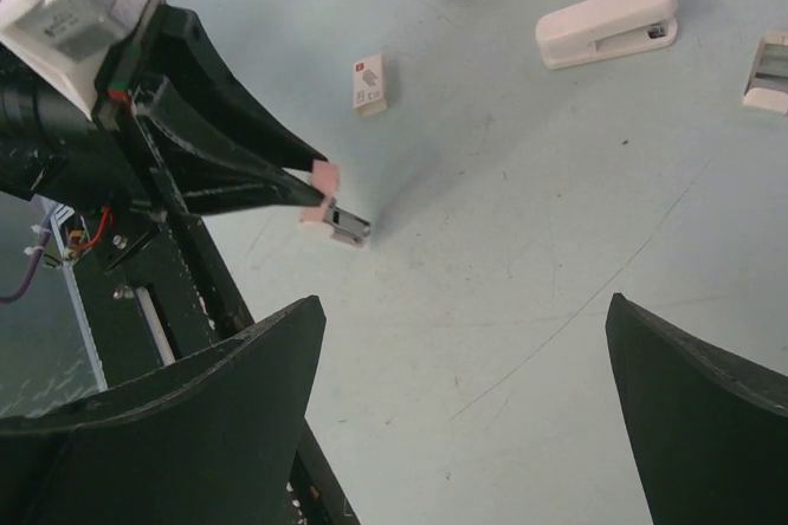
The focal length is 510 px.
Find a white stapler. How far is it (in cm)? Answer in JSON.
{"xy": [607, 24], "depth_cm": 38.0}
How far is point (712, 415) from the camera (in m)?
0.085
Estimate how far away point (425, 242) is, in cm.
41.3
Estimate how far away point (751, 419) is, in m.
0.074
